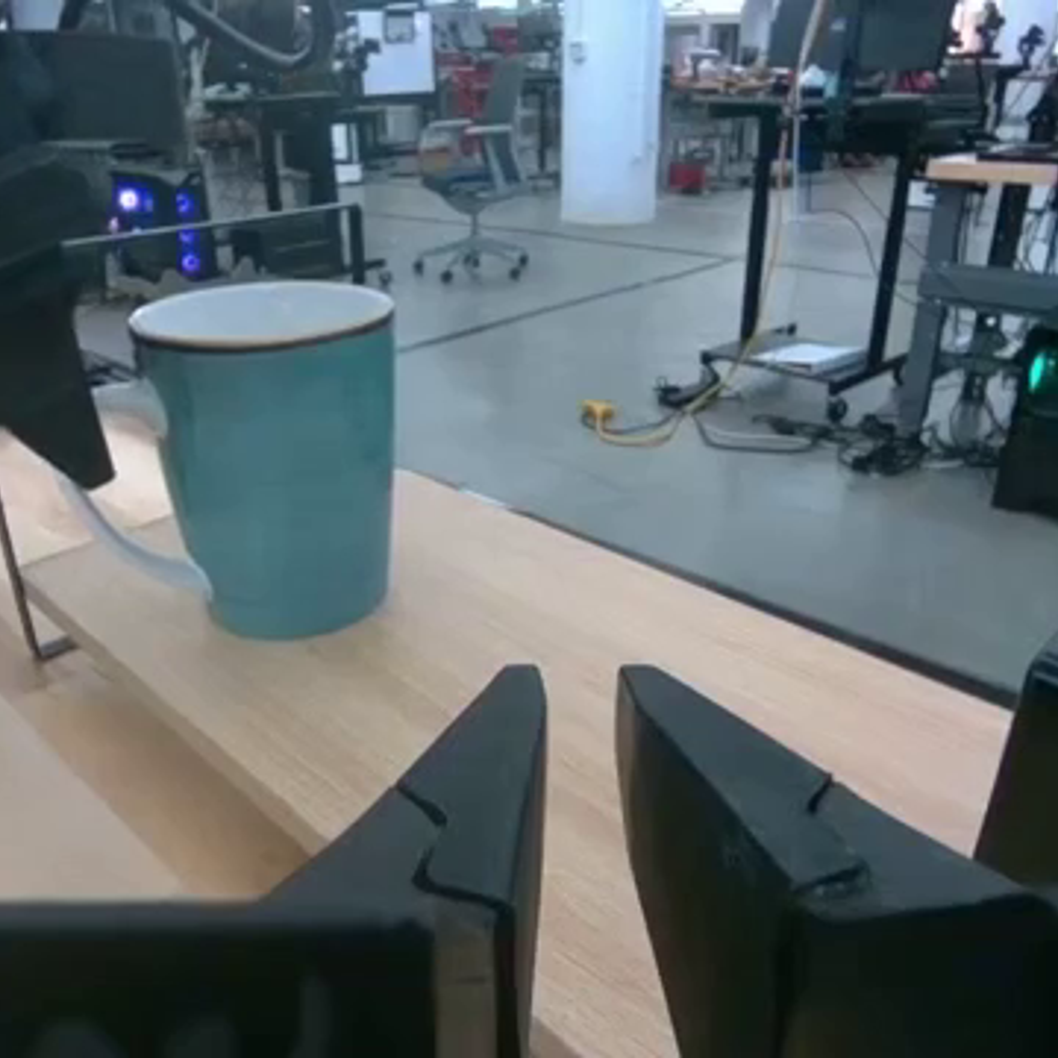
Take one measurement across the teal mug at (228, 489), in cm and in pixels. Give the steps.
Real size ≈ 12.9 cm
Endpoints: (226, 626), (233, 285)
Size in pixels = √((233 - 226)² + (626 - 285)²) = 341 px
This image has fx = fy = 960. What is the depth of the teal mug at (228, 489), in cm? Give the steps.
Depth = focal length × real size / size in pixels = 960 × 12.9 / 341 = 36.3 cm
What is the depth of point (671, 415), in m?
3.105
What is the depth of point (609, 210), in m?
4.961
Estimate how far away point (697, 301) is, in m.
4.193
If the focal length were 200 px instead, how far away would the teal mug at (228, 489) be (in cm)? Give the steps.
Depth = focal length × real size / size in pixels = 200 × 12.9 / 341 = 7.6 cm
